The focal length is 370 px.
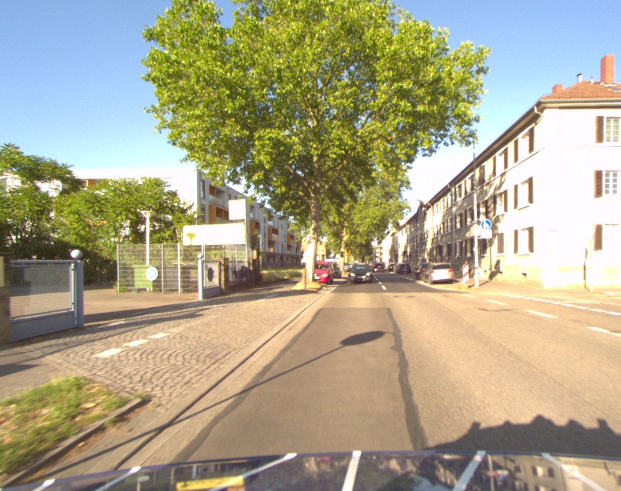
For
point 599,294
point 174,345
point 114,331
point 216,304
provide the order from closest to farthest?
point 174,345, point 114,331, point 216,304, point 599,294

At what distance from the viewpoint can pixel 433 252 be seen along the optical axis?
49751 mm

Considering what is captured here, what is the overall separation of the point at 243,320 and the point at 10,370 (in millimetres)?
5306

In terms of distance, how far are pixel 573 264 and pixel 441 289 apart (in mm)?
6960

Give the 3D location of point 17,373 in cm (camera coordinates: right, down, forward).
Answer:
(-416, 187, 583)

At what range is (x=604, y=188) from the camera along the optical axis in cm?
1749

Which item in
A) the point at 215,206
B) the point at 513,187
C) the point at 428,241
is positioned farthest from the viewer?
the point at 428,241

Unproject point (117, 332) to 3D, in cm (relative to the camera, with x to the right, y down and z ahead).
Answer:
(-424, 198, 882)

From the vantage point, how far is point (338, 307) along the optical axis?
42.8 ft

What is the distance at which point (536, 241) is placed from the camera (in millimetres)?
19070

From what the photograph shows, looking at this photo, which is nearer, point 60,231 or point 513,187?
point 513,187

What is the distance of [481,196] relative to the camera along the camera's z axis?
1123 inches

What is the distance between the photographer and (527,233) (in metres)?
20.4

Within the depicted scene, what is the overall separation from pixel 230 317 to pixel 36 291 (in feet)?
14.5

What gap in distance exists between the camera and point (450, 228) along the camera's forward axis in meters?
40.4

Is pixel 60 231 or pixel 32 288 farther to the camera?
pixel 60 231

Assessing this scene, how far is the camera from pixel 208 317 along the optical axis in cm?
1093

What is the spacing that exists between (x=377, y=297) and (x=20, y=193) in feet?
83.6

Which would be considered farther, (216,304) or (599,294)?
(599,294)

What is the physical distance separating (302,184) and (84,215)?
47.9ft

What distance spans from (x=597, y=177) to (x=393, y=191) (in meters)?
28.7

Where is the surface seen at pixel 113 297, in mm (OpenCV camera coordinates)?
(-8452, 2319, 17333)

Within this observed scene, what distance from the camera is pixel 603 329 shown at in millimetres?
7726
